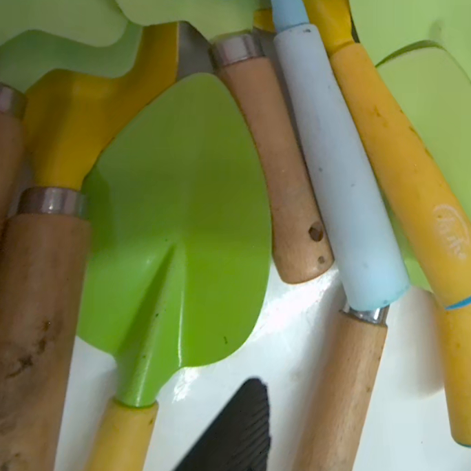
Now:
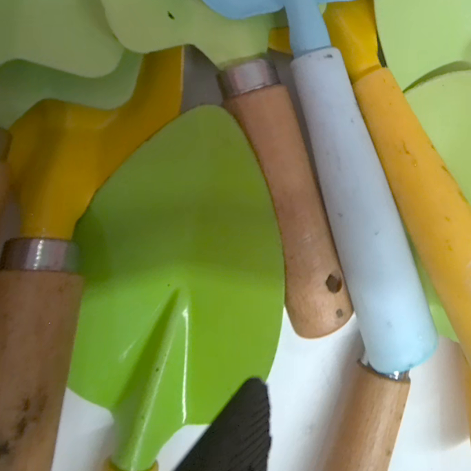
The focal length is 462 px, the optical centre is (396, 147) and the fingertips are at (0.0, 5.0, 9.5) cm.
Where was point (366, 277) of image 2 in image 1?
[344, 224]
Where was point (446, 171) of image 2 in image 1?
[414, 132]
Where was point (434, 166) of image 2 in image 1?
[403, 127]
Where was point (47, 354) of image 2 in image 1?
[63, 285]
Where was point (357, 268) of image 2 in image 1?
[335, 216]
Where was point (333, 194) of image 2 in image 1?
[313, 151]
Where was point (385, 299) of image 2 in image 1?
[361, 243]
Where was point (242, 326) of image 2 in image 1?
[233, 280]
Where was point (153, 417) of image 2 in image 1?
[154, 359]
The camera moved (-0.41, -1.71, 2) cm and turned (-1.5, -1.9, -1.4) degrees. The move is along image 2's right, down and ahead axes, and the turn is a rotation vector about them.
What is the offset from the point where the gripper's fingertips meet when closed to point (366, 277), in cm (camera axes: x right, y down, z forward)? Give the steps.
In image 1: (344, 224)
Lens distortion: small
Corrected for the turn = (344, 224) rotated by (1.5, 1.9, 1.4) degrees = (358, 210)
Parallax in y = 210 - 277 = -67 px
Pixels from centre = 210 - 147 = 63 px
Depth = (focal length * move down - pixels from centre * move ahead) / parallax = (462 * (-1.71) - 63 * 2) / (-67) = (-790.02 - 126) / (-67) = -916.02 / (-67) = 13.7 cm
Right of the camera ≈ -0.9 cm
Down from the camera ≈ 3.6 cm
From the fingertips = (right, down, depth) - fingertips = (-0.9, 3.6, 13.7) - (0.0, 5.0, 9.5) = (-0.9, -1.4, 4.2) cm
Between the fingers? no
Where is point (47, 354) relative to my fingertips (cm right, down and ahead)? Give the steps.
In image 1: (63, 285)
Lens distortion: small
Corrected for the turn = (63, 285) rotated by (1.5, 1.9, 1.4) degrees = (85, 261)
Parallax in y = 261 - 354 = -93 px
Pixels from centre = 261 - 147 = 114 px
Depth = (focal length * move down - pixels from centre * move ahead) / parallax = (462 * (-1.71) - 114 * 2) / (-93) = (-790.02 - 228) / (-93) = -1018.02 / (-93) = 10.9 cm
Right of the camera ≈ -8.2 cm
Down from the camera ≈ 4.6 cm
From the fingertips = (right, down, depth) - fingertips = (-8.2, 4.6, 10.9) - (0.0, 5.0, 9.5) = (-8.2, -0.4, 1.4) cm
Between the fingers? no
